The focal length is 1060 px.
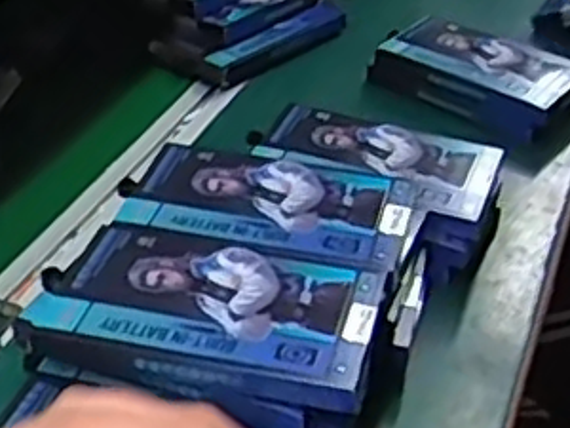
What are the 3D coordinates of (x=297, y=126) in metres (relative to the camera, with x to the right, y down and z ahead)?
(0.009, -0.063, 0.769)

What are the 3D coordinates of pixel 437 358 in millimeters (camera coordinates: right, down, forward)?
(94, 89, 652)

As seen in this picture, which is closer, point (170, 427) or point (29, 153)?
point (170, 427)

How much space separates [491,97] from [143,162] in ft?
0.962

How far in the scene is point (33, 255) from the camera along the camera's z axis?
3.077 feet

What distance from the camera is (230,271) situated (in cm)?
57.9

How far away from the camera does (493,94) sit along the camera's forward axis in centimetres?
86.4

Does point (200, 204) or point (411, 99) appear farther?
point (411, 99)

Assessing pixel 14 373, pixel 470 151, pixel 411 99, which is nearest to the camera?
pixel 14 373

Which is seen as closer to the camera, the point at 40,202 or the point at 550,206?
the point at 550,206

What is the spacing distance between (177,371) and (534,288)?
0.288 metres

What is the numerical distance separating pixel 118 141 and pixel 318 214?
409mm

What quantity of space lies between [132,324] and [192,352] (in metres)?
0.038

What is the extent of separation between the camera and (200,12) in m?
0.955

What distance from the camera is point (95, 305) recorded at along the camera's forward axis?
551 mm

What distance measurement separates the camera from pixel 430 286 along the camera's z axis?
2.250 feet

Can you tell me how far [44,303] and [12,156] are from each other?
0.497 meters

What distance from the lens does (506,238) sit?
762 mm

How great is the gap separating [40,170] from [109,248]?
0.460 m

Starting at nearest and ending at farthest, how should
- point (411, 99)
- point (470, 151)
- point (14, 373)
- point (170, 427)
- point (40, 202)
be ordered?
point (170, 427) < point (14, 373) < point (470, 151) < point (411, 99) < point (40, 202)

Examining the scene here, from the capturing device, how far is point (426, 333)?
0.662 meters

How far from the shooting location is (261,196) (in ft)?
2.090

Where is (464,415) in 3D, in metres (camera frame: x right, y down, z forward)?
(0.104, 0.116, 0.612)
